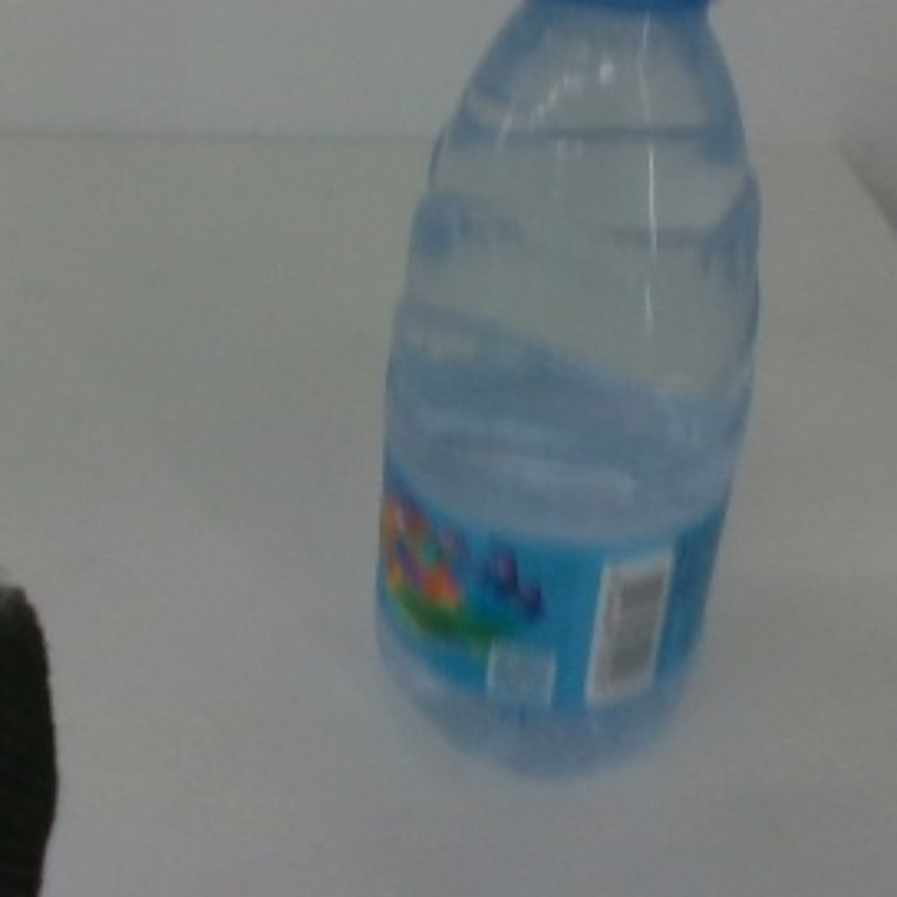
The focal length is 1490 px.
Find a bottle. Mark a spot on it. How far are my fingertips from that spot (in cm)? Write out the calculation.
Where the fingertips would meet: pixel (495, 714), depth ≈ 11.9 cm
Bottle: pixel (575, 644), depth ≈ 26.1 cm
Forward = object depth − fingertip depth = 26.1 − 11.9 = 14.2 cm
Right of the fingertips ≈ 2.3 cm
Down from the fingertips ≈ 2.6 cm
Total distance = √(forward² + right² + down²) = √(14.2² + 2.3² + 2.6²) = 14.6 cm
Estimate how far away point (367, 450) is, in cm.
37.3
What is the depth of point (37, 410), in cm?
37.7
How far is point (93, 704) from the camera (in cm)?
29.6
